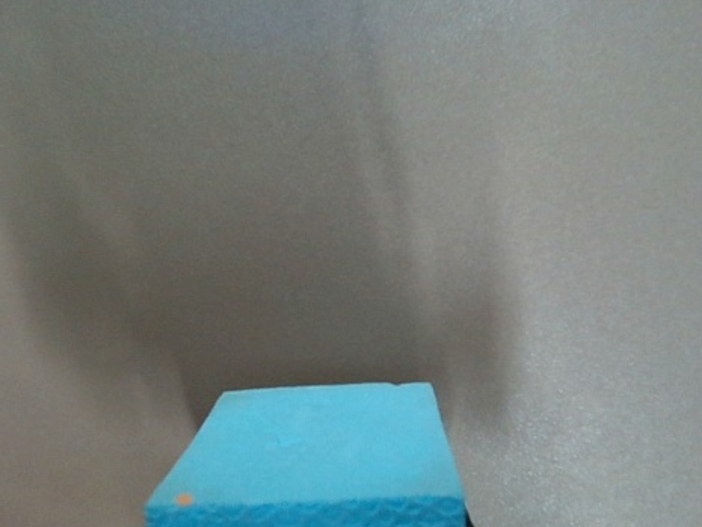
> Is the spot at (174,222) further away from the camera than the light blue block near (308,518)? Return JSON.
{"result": true}
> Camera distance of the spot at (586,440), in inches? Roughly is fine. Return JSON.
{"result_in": 6}
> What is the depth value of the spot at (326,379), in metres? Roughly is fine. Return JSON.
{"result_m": 0.17}
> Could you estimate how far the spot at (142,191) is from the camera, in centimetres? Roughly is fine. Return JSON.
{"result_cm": 17}
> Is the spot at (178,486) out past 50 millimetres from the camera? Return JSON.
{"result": true}
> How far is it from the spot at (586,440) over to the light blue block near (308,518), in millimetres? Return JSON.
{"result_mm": 99}
